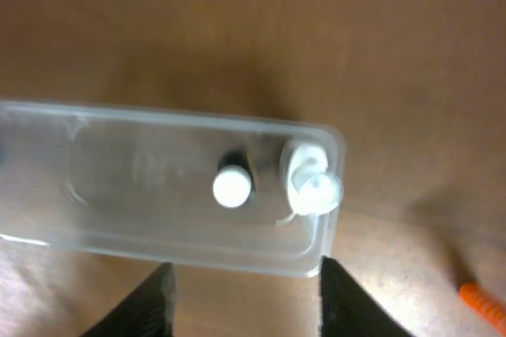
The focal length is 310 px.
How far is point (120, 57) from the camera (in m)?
0.352
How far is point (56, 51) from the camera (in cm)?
35.7
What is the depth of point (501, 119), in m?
0.329
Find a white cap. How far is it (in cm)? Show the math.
Location: (232, 183)
Edge pixels: (232, 166), (232, 207)
Size in the image = 207 - 166 = 41 px
Real size ≈ 3.3 cm
Distance = focal length * real size / size in the image = 310 * 3.3 / 41 = 25.0 cm
